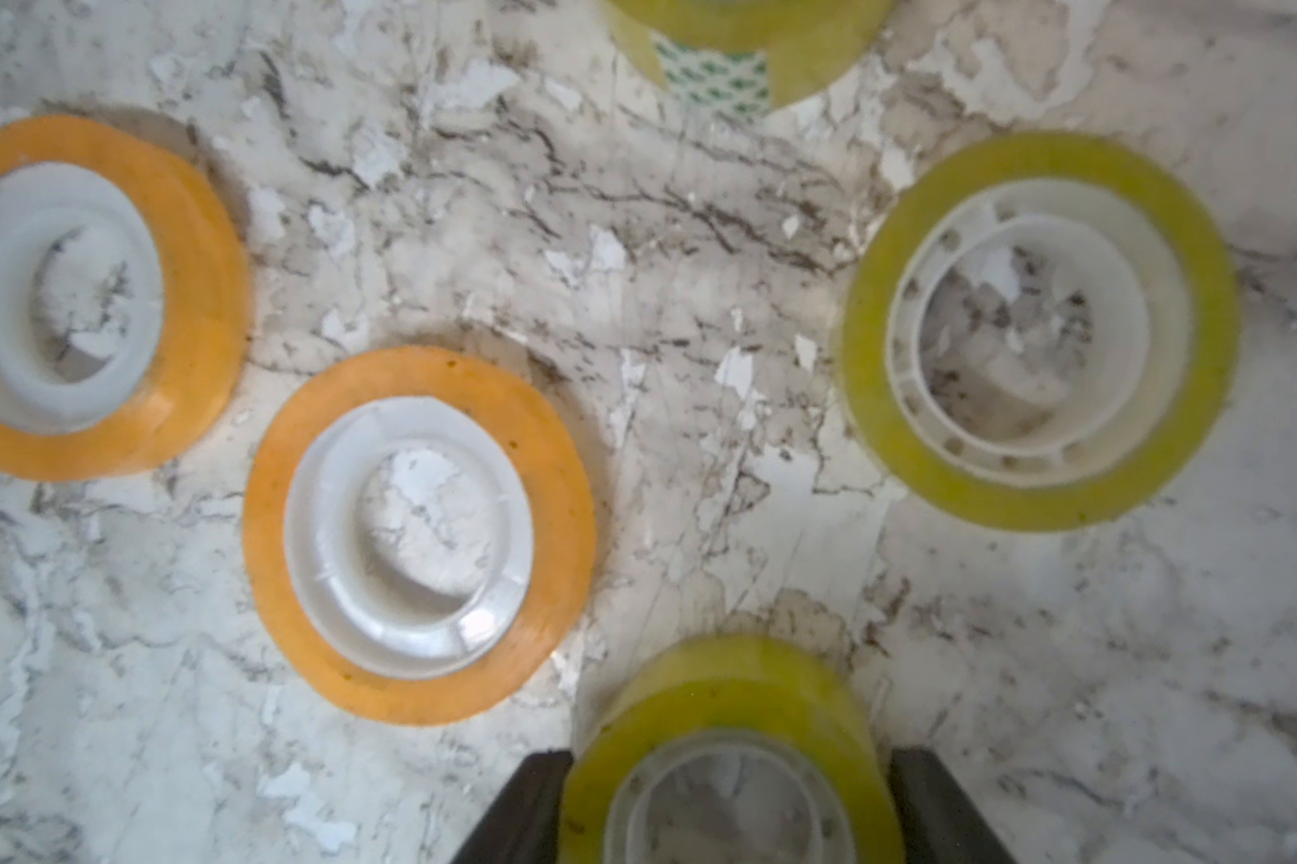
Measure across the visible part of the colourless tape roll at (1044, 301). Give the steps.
Real size ≈ 4.5 cm
Opposite edges: (878, 231), (1205, 435)
Apparent size = √((1205 - 878)² + (435 - 231)²) = 385 px
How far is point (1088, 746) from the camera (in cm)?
9.6
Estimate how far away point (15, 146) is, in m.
0.101
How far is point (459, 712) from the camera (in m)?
0.097
